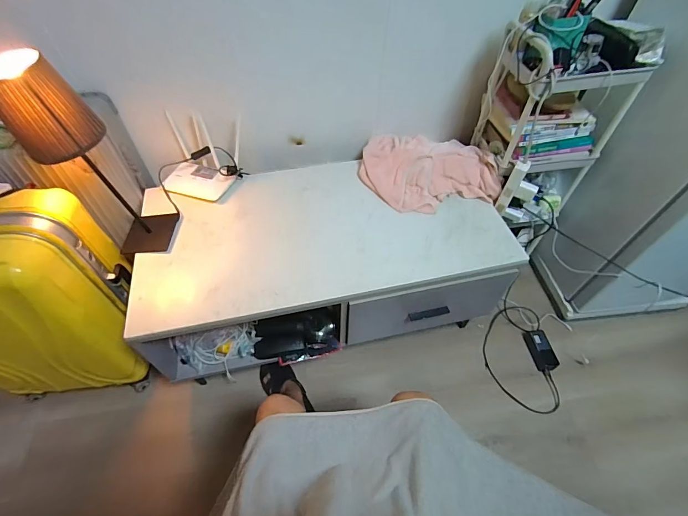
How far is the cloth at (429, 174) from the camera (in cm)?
110.0
